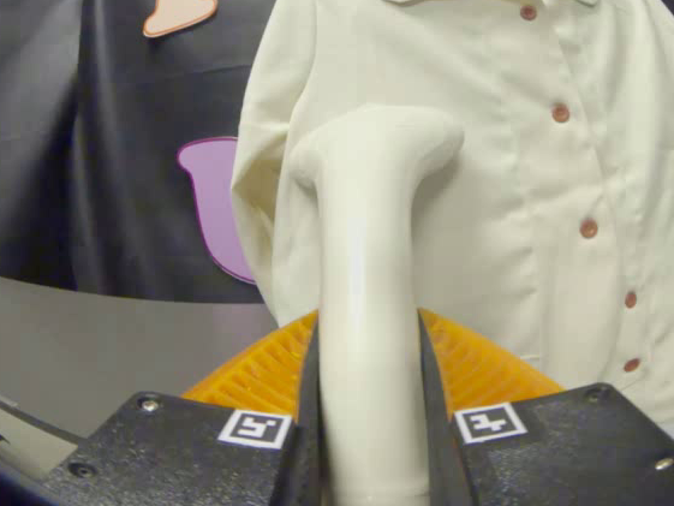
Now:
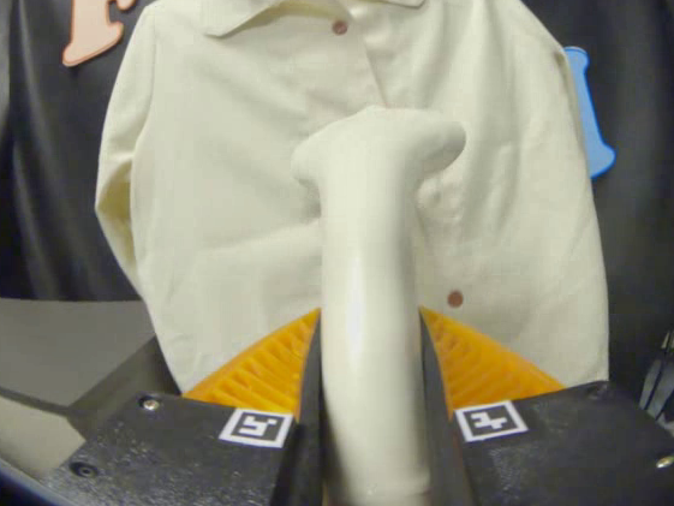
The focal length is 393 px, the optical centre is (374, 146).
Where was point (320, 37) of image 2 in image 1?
[510, 20]
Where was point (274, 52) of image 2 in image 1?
[464, 28]
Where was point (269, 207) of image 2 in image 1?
[465, 196]
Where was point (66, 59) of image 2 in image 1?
[147, 30]
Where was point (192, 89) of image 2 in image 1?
[370, 55]
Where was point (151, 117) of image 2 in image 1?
[312, 83]
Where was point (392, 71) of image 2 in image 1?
[580, 64]
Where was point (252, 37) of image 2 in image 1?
[437, 9]
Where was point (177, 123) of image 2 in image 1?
[350, 91]
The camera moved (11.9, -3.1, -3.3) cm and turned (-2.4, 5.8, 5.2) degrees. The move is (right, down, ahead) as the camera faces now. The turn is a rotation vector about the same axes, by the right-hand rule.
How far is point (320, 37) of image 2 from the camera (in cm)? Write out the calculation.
In image 1: (510, 20)
Lens distortion: too large to triangulate
Depth ≈ 33.2 cm
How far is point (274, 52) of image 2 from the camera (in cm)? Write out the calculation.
In image 1: (464, 28)
Lens distortion: too large to triangulate
Depth ≈ 32.6 cm
